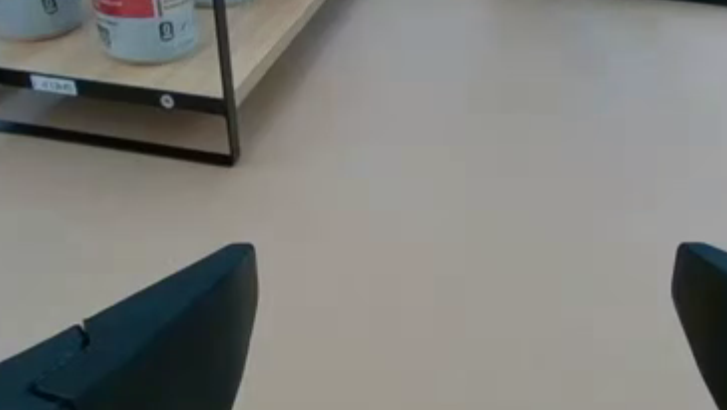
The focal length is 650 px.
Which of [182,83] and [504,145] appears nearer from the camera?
[182,83]

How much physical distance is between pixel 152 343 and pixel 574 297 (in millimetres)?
277

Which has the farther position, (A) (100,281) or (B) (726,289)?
(A) (100,281)

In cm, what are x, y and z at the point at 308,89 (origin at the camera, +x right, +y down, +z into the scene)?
(-4.1, -8.8, 48.6)

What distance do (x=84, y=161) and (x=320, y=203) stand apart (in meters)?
0.149

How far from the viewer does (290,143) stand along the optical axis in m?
0.425

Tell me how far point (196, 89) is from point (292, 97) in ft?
0.386

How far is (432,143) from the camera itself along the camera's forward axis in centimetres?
43.1

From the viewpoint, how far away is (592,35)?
0.604 m

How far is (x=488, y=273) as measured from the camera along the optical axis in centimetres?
33.1

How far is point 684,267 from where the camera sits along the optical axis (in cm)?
10.2

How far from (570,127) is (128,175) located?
298 mm

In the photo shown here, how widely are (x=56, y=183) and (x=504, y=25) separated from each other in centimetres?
42.1

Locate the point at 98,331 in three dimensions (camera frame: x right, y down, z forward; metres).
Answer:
(-0.030, 0.014, 0.077)

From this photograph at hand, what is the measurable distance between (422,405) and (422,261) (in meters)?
0.089

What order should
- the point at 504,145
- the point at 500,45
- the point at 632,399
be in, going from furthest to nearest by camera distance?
1. the point at 500,45
2. the point at 504,145
3. the point at 632,399

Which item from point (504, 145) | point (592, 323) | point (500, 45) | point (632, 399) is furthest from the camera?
point (500, 45)

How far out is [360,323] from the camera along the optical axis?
0.300m

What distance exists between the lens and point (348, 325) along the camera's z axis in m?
0.300

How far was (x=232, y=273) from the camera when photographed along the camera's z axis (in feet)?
0.318

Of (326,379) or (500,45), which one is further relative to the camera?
(500,45)

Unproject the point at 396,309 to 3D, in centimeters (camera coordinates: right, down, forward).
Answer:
(1.6, 4.9, 30.9)

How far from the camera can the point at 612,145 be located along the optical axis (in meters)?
0.438
